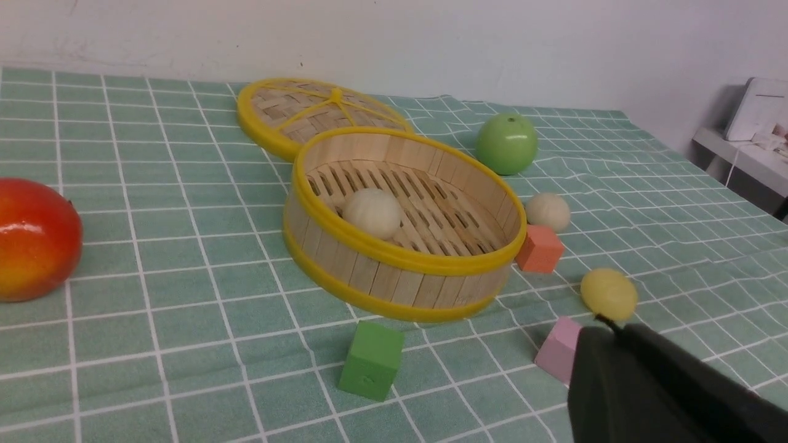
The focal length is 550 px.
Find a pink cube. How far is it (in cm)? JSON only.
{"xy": [558, 351], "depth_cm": 43.4}
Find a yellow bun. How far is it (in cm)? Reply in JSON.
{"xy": [609, 294], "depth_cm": 51.2}
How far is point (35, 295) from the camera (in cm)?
35.5
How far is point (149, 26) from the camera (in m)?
0.645
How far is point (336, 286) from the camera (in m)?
0.447
